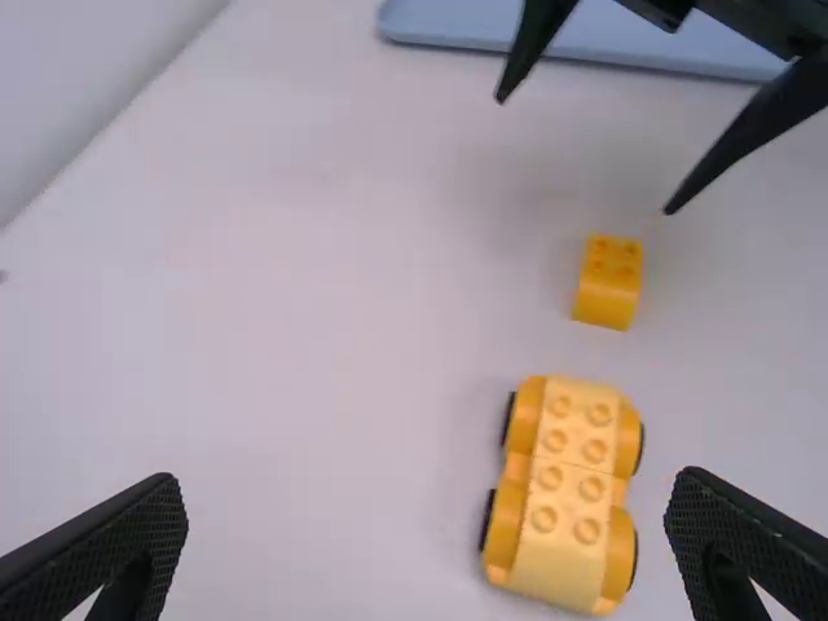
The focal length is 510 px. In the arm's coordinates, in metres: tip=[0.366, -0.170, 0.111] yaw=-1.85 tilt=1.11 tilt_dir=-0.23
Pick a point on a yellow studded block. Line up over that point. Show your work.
Yellow studded block: pixel (608, 294)
Where the gripper would land: (463, 605)
Error right in the image ≈ 0.085 m
Error up in the image ≈ 0.143 m
Image right, in the arm's axes = (cos(yaw), sin(yaw)) = (cos(-1.85), sin(-1.85)) = (-0.276, -0.961)
Image up, in the arm's axes = (-sin(yaw), cos(yaw)) = (0.961, -0.276)
Move = error right × image right + error up × image up = 0.085 × (-0.276, -0.961) + 0.143 × (0.961, -0.276) = (0.114, -0.121) m
Target = tip + move = (0.366, -0.170) + (0.114, -0.121) = (0.480, -0.291) m
Distance to move = √(0.114² + (-0.121)²) = 0.166 m
Already lined up (within 0.02 m)? 0.166 ≥ 0.02, so no
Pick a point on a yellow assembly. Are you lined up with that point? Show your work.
Yellow assembly: pixel (559, 542)
Where the gripper would land: (463, 605)
Error right in the image ≈ 0.038 m
Error up in the image ≈ 0.015 m
Image right, in the arm's axes = (cos(yaw), sin(yaw)) = (cos(-1.85), sin(-1.85)) = (-0.276, -0.961)
Image up, in the arm's axes = (-sin(yaw), cos(yaw)) = (0.961, -0.276)
Move = error right × image right + error up × image up = 0.038 × (-0.276, -0.961) + 0.015 × (0.961, -0.276) = (0.004, -0.041) m
Target = tip + move = (0.366, -0.170) + (0.004, -0.041) = (0.370, -0.211) m
Distance to move = √(0.004² + (-0.041)²) = 0.041 m
Lined up (within 0.02 m)? 0.041 ≥ 0.02, so no
